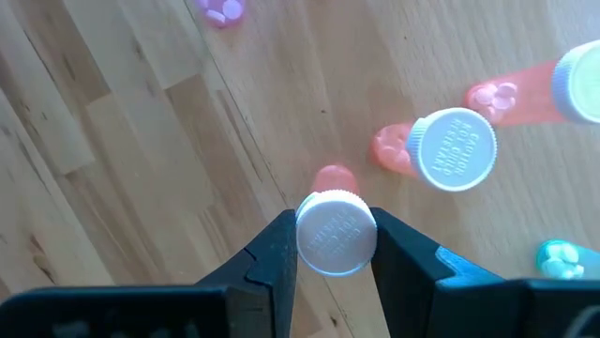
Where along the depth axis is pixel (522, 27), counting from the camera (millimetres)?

157 millimeters.

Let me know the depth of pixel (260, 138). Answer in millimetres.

153 millimeters.

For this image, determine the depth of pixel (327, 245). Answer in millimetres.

94 millimeters.

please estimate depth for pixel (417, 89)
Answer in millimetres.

158 millimeters.

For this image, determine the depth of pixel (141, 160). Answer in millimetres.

294 millimeters.

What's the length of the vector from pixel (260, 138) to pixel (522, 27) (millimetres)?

148 millimeters.

